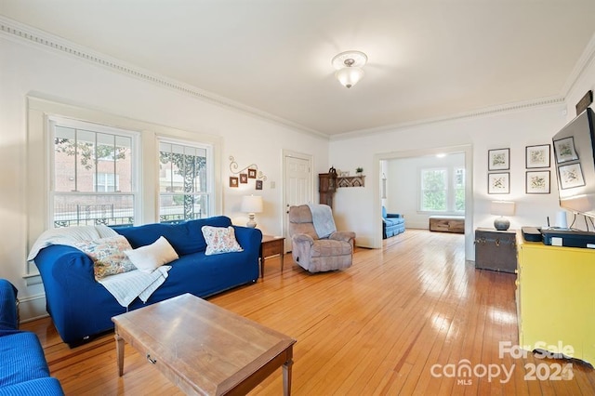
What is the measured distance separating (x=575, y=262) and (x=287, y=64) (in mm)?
3037

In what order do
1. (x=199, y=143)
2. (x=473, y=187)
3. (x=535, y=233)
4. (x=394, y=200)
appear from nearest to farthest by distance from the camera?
(x=535, y=233)
(x=199, y=143)
(x=473, y=187)
(x=394, y=200)

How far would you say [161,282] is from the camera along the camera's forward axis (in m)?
2.40

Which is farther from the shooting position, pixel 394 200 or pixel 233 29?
pixel 394 200

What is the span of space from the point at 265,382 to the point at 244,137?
3.53 metres

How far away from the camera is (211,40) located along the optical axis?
8.00 ft

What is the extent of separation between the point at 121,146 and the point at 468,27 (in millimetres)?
3763

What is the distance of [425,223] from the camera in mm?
8977

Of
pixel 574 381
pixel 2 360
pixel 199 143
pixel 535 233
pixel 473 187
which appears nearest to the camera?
pixel 2 360

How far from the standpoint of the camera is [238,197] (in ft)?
13.6

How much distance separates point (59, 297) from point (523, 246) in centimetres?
356

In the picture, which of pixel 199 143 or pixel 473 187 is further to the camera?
pixel 473 187

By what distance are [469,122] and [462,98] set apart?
88 centimetres

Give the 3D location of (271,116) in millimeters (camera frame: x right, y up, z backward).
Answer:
(-479, 1472, -4621)

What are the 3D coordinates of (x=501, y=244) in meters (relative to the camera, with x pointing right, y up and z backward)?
(3.11, -0.70, -3.89)

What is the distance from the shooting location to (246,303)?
9.11 ft

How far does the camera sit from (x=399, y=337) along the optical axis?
6.91 ft

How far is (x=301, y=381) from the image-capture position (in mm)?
1616

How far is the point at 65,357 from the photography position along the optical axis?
73.3 inches

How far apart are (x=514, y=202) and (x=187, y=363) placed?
497 centimetres

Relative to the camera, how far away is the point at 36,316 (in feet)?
7.93

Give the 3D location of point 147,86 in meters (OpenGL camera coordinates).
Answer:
(-1.84, 1.36, -3.13)

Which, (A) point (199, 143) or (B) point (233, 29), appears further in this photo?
(A) point (199, 143)
